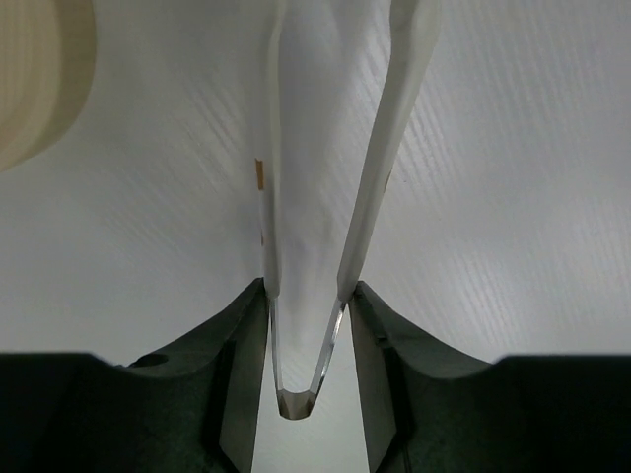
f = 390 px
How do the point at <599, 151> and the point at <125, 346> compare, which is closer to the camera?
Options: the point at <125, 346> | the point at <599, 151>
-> the point at <599, 151>
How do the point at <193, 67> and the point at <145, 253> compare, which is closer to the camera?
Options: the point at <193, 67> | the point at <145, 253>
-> the point at <193, 67>
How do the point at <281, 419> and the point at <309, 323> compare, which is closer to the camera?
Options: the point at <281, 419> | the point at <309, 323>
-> the point at <309, 323>
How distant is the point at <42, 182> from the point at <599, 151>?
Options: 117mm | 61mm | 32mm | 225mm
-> 225mm
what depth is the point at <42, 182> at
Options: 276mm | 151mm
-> 151mm
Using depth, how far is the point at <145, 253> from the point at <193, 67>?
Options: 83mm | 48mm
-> 83mm
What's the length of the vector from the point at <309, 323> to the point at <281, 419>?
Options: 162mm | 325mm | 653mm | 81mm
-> 81mm
